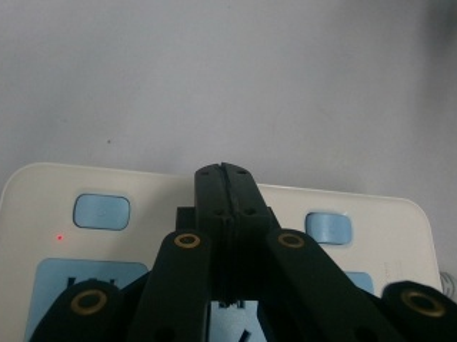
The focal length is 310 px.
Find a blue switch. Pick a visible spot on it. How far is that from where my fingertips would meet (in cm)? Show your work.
Where the fingertips would meet: at (217, 191), depth: about 11.4 cm
Blue switch: at (329, 230), depth: about 11.8 cm
Ahead = object depth - fingertip depth = 11.8 - 11.4 = 0.4 cm
Right of the fingertips: about 4.3 cm
Down from the fingertips: about 1.5 cm
Distance = sqrt(ahead^2 + right^2 + down^2) = sqrt(0.4^2 + 4.3^2 + 1.5^2) = 4.6 cm
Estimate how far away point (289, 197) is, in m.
0.12
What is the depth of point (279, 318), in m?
0.07
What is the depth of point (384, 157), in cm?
17.1
